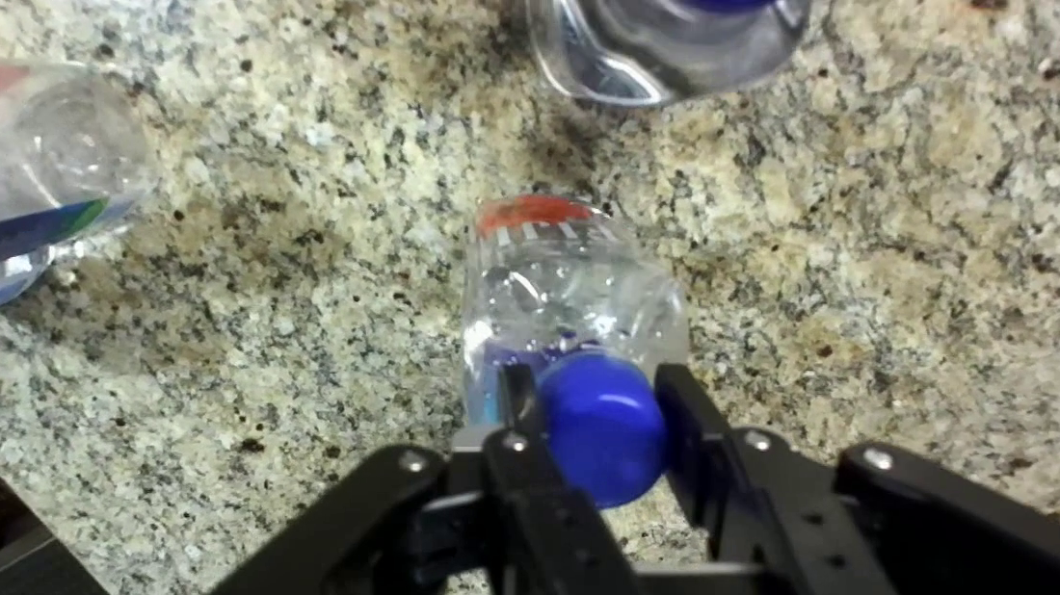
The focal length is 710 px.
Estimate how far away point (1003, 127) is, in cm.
30.1
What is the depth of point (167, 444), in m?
0.367
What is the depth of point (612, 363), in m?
0.157
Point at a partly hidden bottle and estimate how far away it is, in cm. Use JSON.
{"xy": [3, 152], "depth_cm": 21.7}
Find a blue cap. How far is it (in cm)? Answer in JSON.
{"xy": [595, 391], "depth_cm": 14.7}
